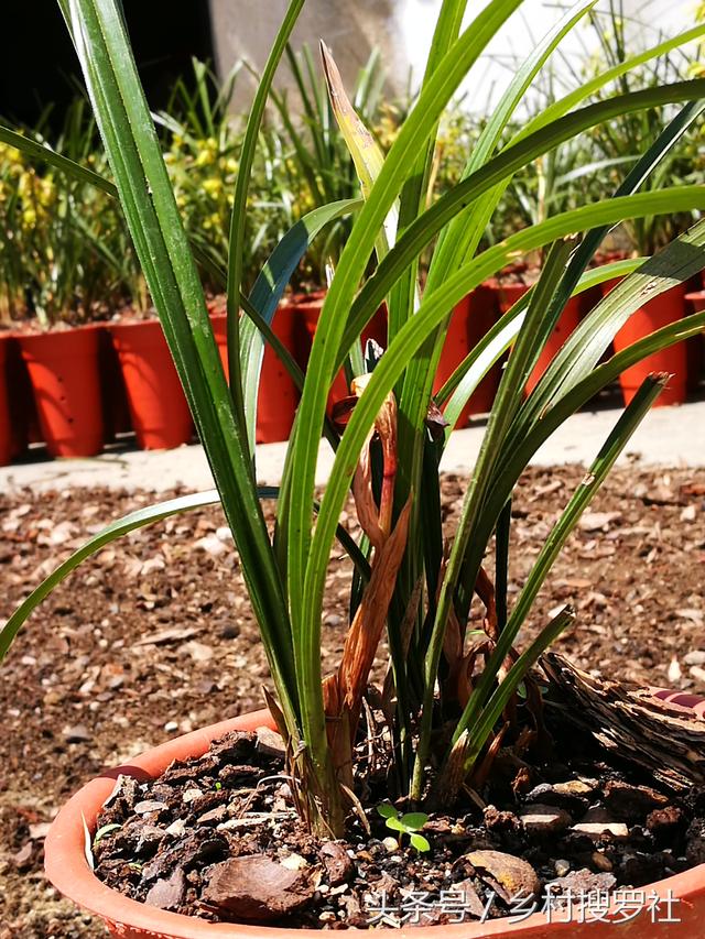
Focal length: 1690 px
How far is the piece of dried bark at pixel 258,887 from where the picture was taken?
776 mm.

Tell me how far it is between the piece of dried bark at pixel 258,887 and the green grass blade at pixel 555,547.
210 mm.

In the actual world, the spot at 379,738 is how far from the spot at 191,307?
238 mm.

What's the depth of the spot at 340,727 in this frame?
810 mm.

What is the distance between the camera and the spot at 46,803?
1159 mm.

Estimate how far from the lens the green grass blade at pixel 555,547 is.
803 mm.

